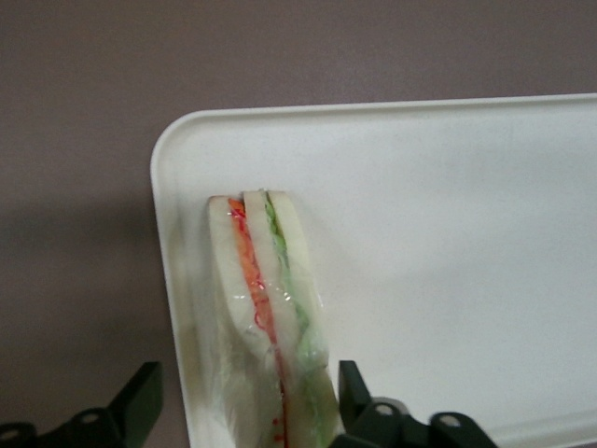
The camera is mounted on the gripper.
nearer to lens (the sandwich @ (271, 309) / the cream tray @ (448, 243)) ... sandwich
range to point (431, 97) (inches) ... 9.2
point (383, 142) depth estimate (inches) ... 9.2
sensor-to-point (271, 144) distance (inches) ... 8.8
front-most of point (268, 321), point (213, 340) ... point (268, 321)
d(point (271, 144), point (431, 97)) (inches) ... 4.3
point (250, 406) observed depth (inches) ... 6.1
